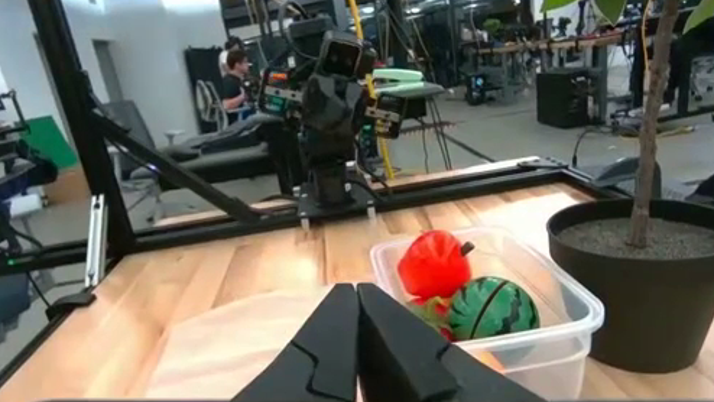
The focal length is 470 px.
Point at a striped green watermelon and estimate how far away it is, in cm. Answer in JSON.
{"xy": [495, 311], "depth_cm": 32.0}
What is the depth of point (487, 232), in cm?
41.5
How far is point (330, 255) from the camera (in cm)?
64.1
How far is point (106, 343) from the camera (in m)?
0.518
